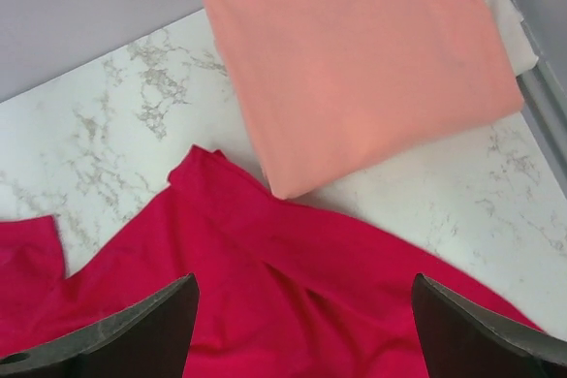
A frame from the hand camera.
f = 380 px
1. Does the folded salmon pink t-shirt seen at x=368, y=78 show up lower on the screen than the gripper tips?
no
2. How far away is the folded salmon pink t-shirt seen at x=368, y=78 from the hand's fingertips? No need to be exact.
243 mm
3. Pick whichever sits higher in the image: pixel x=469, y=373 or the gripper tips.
the gripper tips
